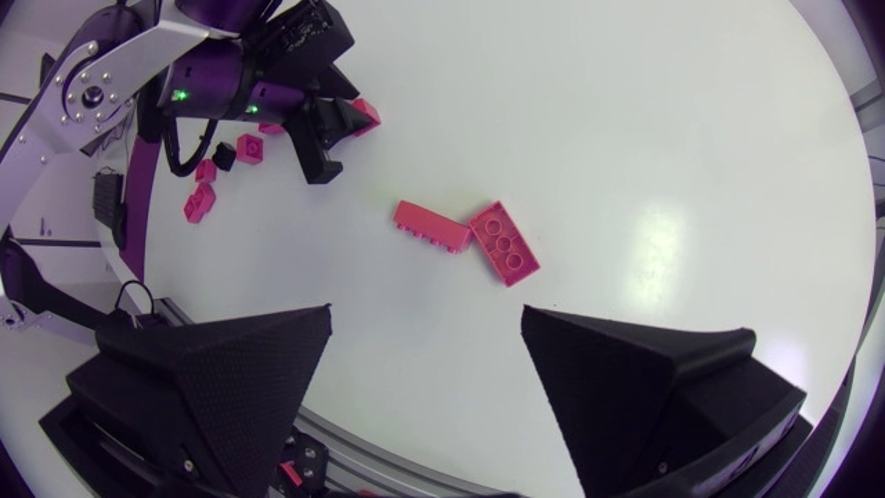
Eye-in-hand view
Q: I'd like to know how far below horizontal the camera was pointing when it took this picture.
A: 75 degrees
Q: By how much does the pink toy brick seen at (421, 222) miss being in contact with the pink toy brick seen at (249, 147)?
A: 213 mm
